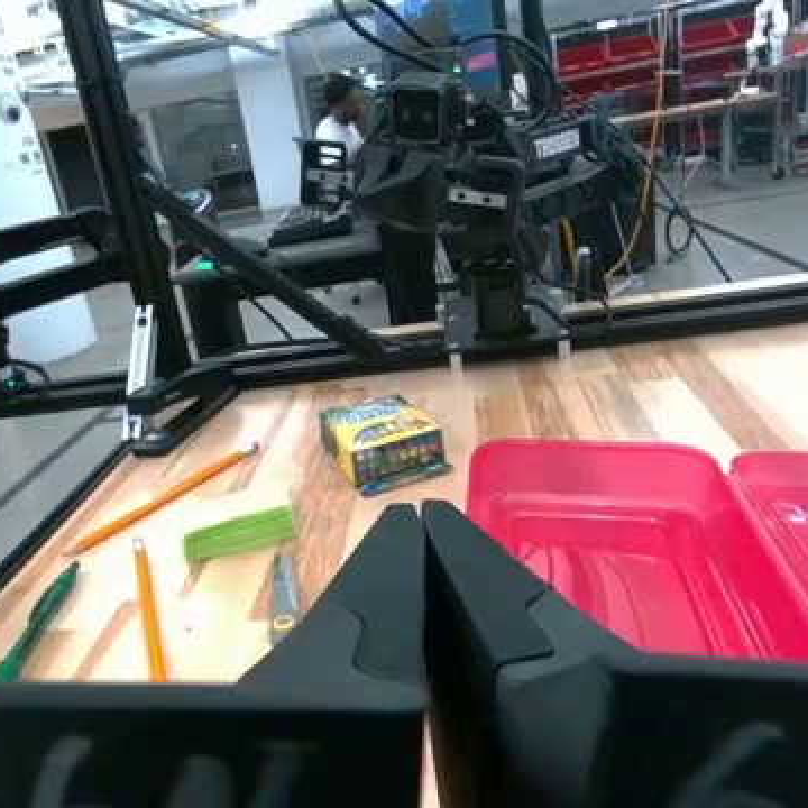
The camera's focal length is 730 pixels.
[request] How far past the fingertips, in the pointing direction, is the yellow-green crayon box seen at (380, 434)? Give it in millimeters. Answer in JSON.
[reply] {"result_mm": 388}
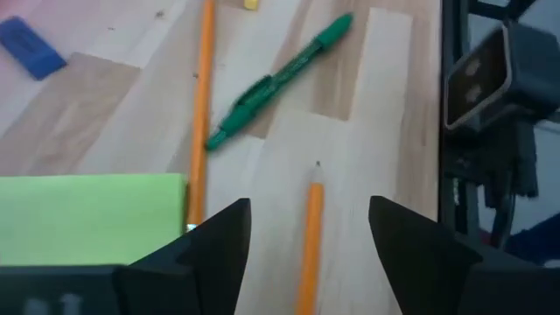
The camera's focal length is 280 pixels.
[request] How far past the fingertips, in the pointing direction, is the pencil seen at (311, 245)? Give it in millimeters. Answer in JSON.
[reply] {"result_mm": 16}
